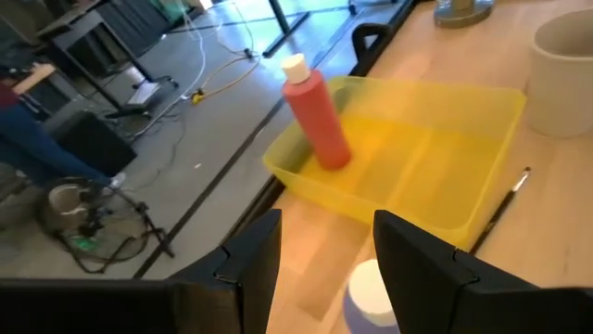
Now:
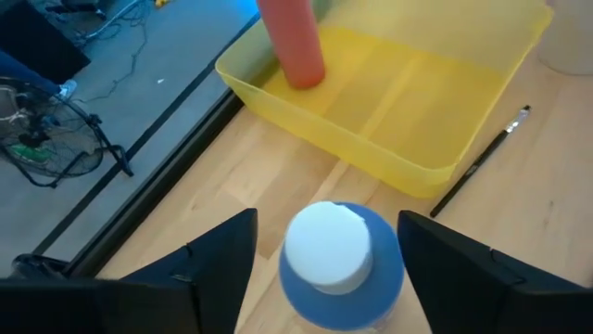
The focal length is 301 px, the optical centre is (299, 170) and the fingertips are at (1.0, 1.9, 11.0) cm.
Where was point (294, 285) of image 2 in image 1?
[354, 316]
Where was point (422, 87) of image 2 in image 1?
[434, 159]
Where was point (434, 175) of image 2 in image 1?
[452, 235]
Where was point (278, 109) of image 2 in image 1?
[315, 189]
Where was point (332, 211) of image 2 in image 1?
[374, 265]
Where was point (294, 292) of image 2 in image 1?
[355, 326]
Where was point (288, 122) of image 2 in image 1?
[324, 200]
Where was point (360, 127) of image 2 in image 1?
[386, 199]
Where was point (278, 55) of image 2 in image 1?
[311, 144]
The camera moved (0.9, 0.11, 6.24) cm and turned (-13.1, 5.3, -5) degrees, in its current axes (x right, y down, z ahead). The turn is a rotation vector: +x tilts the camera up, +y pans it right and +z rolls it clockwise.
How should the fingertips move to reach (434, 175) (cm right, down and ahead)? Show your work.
In image 1: (452, 235)
Lens distortion: small
Corrected for the turn = (452, 235) rotated by (13.1, -5.3, 5) degrees = (412, 175)
Parallax in x = 412 - 434 = -22 px
Pixels from centre = 412 - 299 = 113 px
Depth = (focal length * move right - pixels from centre * move ahead) / parallax = (301 * 0.9 - 113 * 6.24) / (-22) = (270.9 - 705.12) / (-22) = -434.22 / (-22) = 19.7 cm
Right of the camera = (x - centre x) * depth / focal length = (434 - 299) * 19.7 / 301 = 8.8 cm
Down from the camera = (y - centre y) * depth / focal length = (175 - 170) * 19.7 / 301 = 0.3 cm
From the fingertips = (right, down, depth) - fingertips = (8.8, 0.3, 19.7) - (1.0, 1.9, 11.0) = (7.8, -1.6, 8.7) cm
Is that point where the fingertips would close? no
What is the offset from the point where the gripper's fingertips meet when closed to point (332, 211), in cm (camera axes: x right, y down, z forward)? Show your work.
In image 1: (374, 265)
Lens distortion: small
Corrected for the turn = (374, 265) rotated by (13.1, -5.3, 5) degrees = (337, 197)
Parallax in y = 197 - 211 = -14 px
Pixels from centre = 197 - 170 = 27 px
Depth = (focal length * move down - pixels from centre * move ahead) / parallax = (301 * 0.11 - 27 * 6.24) / (-14) = (33.11 - 168.48) / (-14) = -135.37 / (-14) = 9.7 cm
Right of the camera = (x - centre x) * depth / focal length = (332 - 299) * 9.7 / 301 = 1.1 cm
Down from the camera = (y - centre y) * depth / focal length = (211 - 170) * 9.7 / 301 = 1.3 cm
From the fingertips = (right, down, depth) - fingertips = (1.1, 1.3, 9.7) - (1.0, 1.9, 11.0) = (0.1, -0.6, -1.3) cm
Is that point where the fingertips would close? maybe
